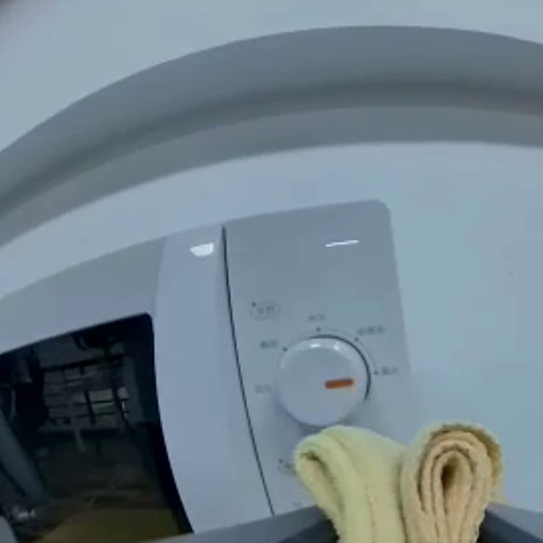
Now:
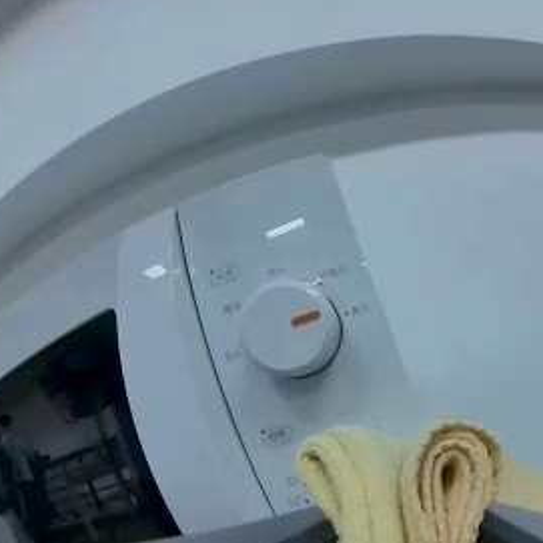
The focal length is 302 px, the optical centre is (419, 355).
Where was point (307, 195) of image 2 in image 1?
[360, 244]
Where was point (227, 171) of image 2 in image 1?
[279, 133]
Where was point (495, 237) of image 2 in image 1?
[533, 257]
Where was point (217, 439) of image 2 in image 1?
[240, 462]
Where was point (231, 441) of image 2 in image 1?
[252, 466]
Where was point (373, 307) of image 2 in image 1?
[402, 370]
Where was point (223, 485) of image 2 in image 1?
[239, 500]
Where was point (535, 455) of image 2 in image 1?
[519, 476]
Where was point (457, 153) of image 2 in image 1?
[515, 162]
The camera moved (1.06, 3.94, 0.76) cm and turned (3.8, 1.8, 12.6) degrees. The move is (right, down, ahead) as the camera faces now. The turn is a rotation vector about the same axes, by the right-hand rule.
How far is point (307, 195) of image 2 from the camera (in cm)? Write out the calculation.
In image 1: (360, 244)
Lens distortion: too large to triangulate
Estimated depth ≈ 12.7 cm
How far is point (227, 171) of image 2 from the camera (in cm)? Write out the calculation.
In image 1: (279, 133)
Lens distortion: too large to triangulate
Estimated depth ≈ 51.6 cm
